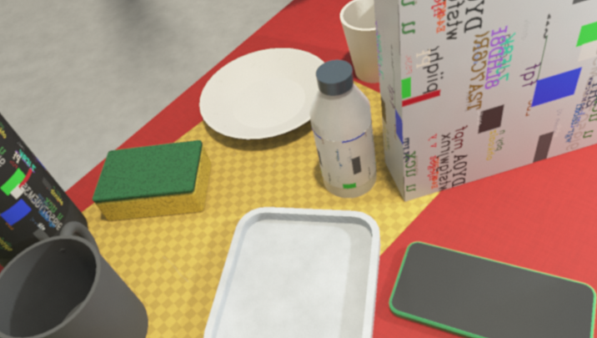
Query: For the plate at (261, 93) and the sponge at (153, 180), which is farther from the camera?
Result: plate
Query: For the surface at (125, 297) and the surface at (133, 44), which is farther from the camera?
Result: surface at (133, 44)
Query: For the bottle at (343, 132) and the surface at (115, 58), which is farther from the camera?
Result: surface at (115, 58)
Query: For the surface at (238, 236) and the surface at (122, 312), which is farther from the camera?
Result: surface at (238, 236)
Query: From the camera, how far is the phone at (497, 305) in meters? Just the number.
Result: 0.398
